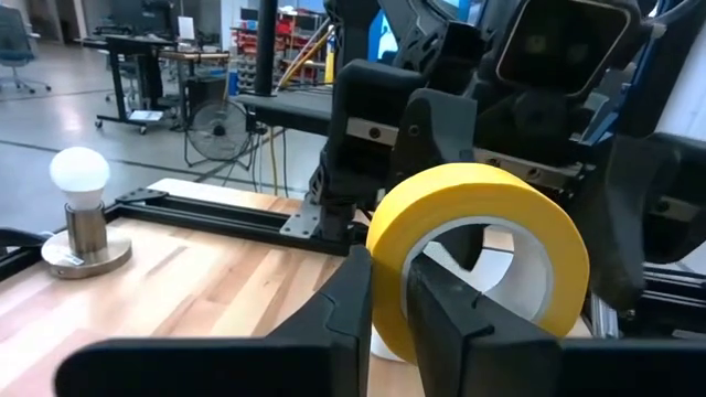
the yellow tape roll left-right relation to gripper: right
